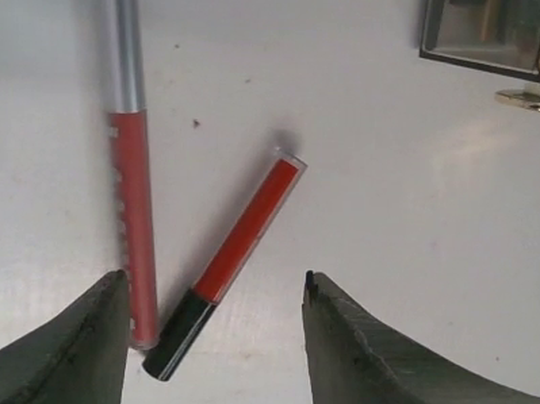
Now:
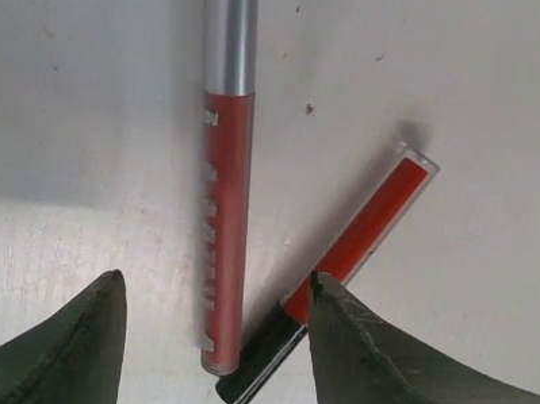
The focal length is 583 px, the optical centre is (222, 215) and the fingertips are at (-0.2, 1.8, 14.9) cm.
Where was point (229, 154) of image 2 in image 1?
[131, 160]
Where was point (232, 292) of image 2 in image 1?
[145, 277]
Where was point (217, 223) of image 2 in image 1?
[127, 218]
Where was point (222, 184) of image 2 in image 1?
[128, 185]
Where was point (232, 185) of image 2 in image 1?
[136, 186]
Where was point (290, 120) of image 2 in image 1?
[180, 133]
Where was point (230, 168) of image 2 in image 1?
[133, 172]
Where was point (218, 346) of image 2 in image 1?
[139, 324]
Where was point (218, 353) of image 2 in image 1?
[140, 330]
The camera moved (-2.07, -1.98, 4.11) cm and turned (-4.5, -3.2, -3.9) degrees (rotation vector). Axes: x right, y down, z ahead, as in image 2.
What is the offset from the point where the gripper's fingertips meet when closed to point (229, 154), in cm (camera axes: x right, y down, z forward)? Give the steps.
Same point in image 1: (131, 160)
Lens distortion: small
Without the rotation = (131, 160) rotated by (4.5, 3.2, 3.9) degrees = (169, 109)
Shift in x = 169 - 229 = -60 px
Pixels from centre = 169 - 222 = -53 px
Depth = (focal length * move right - pixels from centre * move ahead) / shift = (583 * (-2.07) - (-53) * 4.11) / (-60) = (-1206.81 - (-217.83)) / (-60) = -988.98 / (-60) = 16.5 cm
Right of the camera = (x - centre x) * depth / focal length = (229 - 222) * 16.5 / 583 = 0.2 cm
Down from the camera = (y - centre y) * depth / focal length = (154 - 215) * 16.5 / 583 = -1.7 cm
From the fingertips = (right, down, depth) - fingertips = (0.2, -1.7, 16.5) - (-0.2, 1.8, 14.9) = (0.4, -3.5, 1.6) cm
Is that point where the fingertips would close? no
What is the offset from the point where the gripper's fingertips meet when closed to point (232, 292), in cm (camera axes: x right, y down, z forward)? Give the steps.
Same point in image 1: (145, 277)
Lens distortion: small
Without the rotation = (145, 277) rotated by (4.5, 3.2, 3.9) degrees = (176, 227)
Shift in y = 227 - 292 = -65 px
Pixels from centre = 227 - 215 = 12 px
Depth = (focal length * move down - pixels from centre * move ahead) / shift = (583 * (-1.98) - 12 * 4.11) / (-65) = (-1154.34 - 49.32) / (-65) = -1203.66 / (-65) = 18.5 cm
Right of the camera = (x - centre x) * depth / focal length = (232 - 222) * 18.5 / 583 = 0.3 cm
Down from the camera = (y - centre y) * depth / focal length = (292 - 215) * 18.5 / 583 = 2.4 cm
From the fingertips = (right, down, depth) - fingertips = (0.3, 2.4, 18.5) - (-0.2, 1.8, 14.9) = (0.5, 0.6, 3.6) cm
Is that point where the fingertips would close? no
